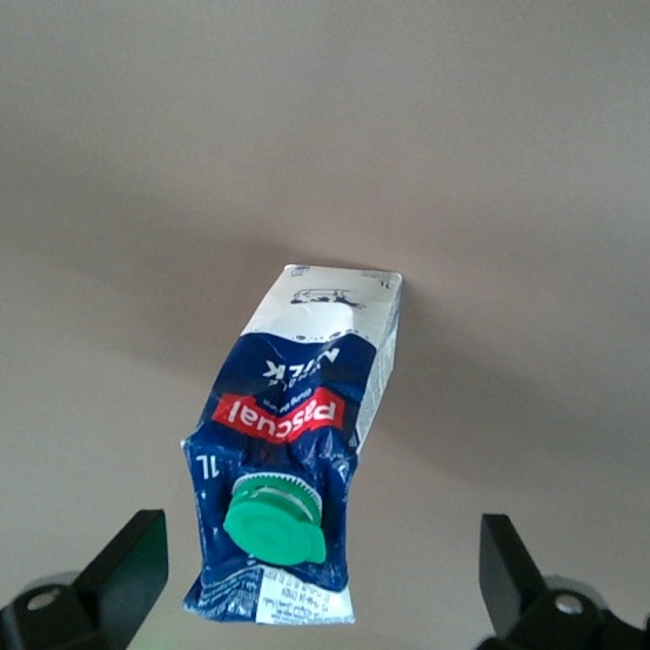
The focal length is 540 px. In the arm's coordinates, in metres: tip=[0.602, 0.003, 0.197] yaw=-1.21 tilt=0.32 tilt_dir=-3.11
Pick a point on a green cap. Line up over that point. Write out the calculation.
Green cap: at (277, 522)
Going straight down, the gripper lands at: (333, 504)
Error right in the picture ≈ -0.017 m
Error up in the picture ≈ -0.001 m
Picture right, in the arm's axes = (cos(yaw), sin(yaw)) = (cos(-1.21), sin(-1.21)) = (0.353, -0.936)
Picture up, in the arm's axes = (-sin(yaw), cos(yaw)) = (0.936, 0.353)
Move = error right * picture right + error up * picture up = -0.017 * (0.353, -0.936) + (-0.001) * (0.936, 0.353) = (-0.007, 0.016) m
Target = tip + move = (0.602, 0.003) + (-0.007, 0.016) = (0.595, 0.019) m
Distance to move = sqrt((-0.007)^2 + 0.016^2) = 0.017 m
Lined up already (within 0.02 m)? 0.017 < 0.02, so yes
